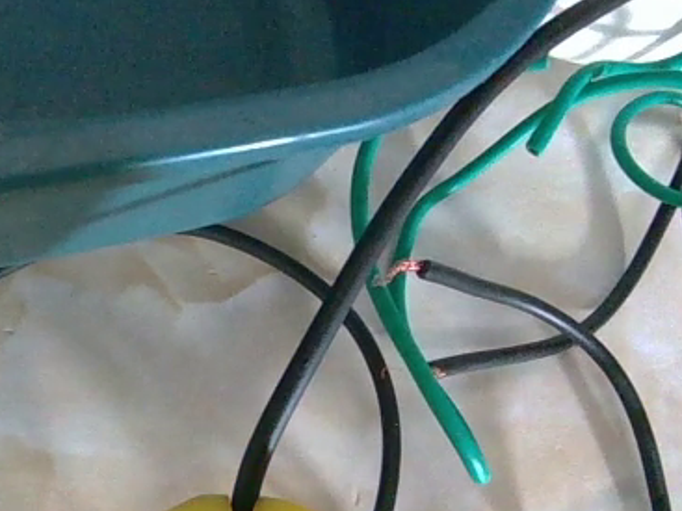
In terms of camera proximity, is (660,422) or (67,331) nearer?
(67,331)

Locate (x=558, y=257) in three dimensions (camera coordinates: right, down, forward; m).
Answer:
(0.044, 0.000, 0.159)

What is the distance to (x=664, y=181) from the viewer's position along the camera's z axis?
0.174 m

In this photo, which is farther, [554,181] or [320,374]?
[554,181]

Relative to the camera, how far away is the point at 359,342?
0.445 ft

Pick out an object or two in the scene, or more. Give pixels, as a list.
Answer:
- black cable [266, 445]

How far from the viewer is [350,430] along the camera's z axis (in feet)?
0.436

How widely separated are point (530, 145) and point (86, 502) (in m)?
0.101

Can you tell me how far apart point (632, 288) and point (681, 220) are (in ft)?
0.079

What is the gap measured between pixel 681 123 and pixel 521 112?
1.64 inches

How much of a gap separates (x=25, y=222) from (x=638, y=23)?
12.1cm

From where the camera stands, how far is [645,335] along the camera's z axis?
0.160 metres

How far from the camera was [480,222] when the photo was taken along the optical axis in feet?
0.508

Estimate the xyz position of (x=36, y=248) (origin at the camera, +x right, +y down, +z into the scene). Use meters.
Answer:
(-0.044, -0.001, 0.102)

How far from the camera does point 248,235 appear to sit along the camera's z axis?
13.6cm

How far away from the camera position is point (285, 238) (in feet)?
0.456

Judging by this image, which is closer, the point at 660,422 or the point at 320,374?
the point at 320,374

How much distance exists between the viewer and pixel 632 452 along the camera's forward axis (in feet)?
0.496
